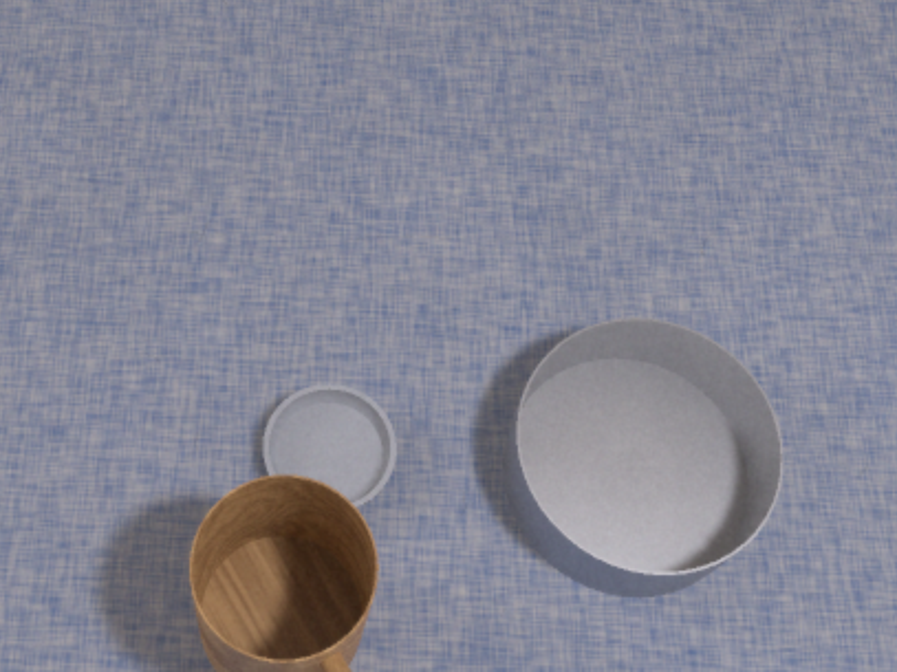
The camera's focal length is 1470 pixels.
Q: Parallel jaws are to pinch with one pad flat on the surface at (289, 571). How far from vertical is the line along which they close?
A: 0°
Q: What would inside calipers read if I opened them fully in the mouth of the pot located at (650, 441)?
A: 0.12 metres
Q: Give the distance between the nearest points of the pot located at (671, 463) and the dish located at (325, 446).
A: 0.05 metres
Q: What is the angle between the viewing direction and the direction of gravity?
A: 23°
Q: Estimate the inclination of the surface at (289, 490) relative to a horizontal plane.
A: 90°
